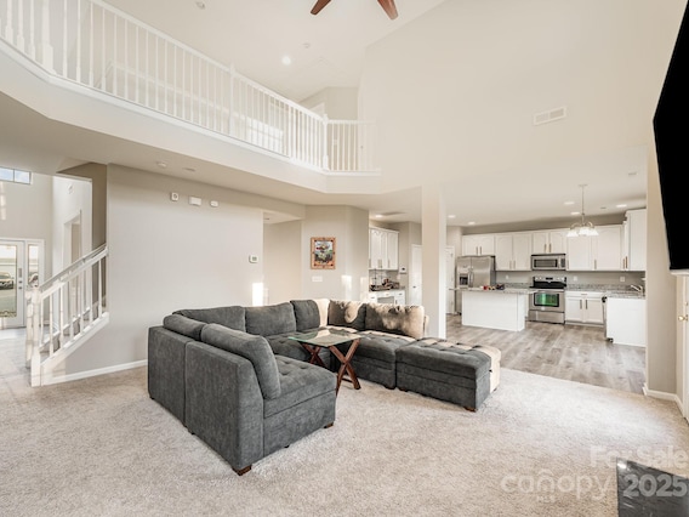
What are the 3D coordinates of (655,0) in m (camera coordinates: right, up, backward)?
(3.09, 2.57, -3.46)

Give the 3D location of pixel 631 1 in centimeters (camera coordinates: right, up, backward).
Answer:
(298, 268, -361)

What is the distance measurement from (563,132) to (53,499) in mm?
5616

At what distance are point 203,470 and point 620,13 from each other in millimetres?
5778

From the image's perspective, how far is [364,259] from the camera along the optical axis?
7.17 m

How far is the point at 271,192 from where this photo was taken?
5.59 meters

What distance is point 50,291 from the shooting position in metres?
3.62

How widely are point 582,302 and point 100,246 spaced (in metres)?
9.50

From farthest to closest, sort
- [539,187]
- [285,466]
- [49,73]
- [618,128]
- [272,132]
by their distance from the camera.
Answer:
1. [272,132]
2. [539,187]
3. [618,128]
4. [49,73]
5. [285,466]

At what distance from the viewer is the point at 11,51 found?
2450 mm

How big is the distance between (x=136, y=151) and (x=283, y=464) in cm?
359

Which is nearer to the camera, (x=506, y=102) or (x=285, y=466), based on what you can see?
(x=285, y=466)

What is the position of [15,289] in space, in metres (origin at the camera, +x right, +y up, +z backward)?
(-7.60, -0.71, -7.19)

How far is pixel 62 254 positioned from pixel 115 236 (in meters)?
4.19

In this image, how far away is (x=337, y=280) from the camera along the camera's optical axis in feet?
21.8

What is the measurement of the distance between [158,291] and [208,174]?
1.80 m

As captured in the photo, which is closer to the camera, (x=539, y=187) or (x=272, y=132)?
(x=539, y=187)

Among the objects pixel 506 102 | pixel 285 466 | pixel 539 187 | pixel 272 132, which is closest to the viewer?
pixel 285 466

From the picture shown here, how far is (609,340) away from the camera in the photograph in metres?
6.16

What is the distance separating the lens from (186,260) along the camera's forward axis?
4816 mm

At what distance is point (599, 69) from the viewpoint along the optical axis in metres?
3.79

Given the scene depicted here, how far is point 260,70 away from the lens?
659 centimetres

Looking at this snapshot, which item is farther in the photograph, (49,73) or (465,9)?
(465,9)
